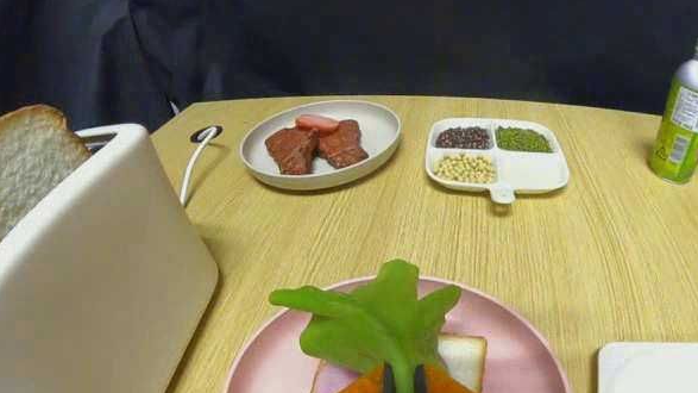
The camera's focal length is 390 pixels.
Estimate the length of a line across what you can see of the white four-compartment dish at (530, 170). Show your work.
Physical span ≈ 16.6 cm
Edge pixels: (426, 156), (567, 165)
Apparent span = √((567 - 426)² + (165 - 156)²) = 141 px
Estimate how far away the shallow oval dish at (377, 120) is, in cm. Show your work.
Physical span ≈ 20.7 cm
Edge pixels: (242, 158), (400, 131)
Apparent span = √((400 - 242)² + (158 - 131)²) = 160 px
Depth = focal length × physical span / apparent span = 390 × 20.7 / 160 = 50.5 cm
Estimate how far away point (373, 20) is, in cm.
65.4
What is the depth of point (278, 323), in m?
0.24
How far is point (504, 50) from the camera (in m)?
0.64
